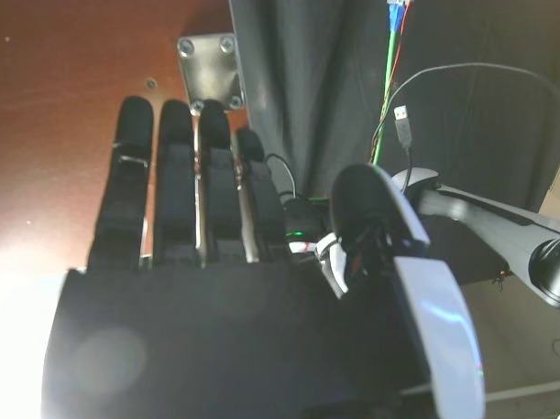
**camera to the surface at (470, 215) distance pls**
roughly 45.3 cm

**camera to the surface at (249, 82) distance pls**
roughly 66.1 cm

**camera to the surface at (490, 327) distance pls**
roughly 111.5 cm

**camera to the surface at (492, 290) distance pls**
roughly 112.8 cm

